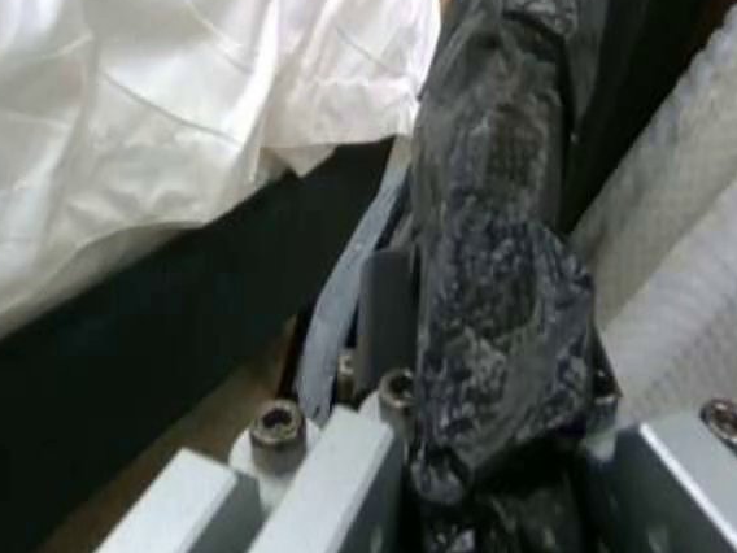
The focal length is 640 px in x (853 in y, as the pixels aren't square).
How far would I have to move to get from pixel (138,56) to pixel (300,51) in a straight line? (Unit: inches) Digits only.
5.6
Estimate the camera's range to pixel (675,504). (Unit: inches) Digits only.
3.0
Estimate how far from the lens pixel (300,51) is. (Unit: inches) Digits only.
17.5
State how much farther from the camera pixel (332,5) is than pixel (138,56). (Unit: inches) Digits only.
5.3
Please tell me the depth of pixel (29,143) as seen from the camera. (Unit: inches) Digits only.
11.3
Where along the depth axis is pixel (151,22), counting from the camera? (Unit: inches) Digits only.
12.8
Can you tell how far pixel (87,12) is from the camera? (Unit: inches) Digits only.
11.6
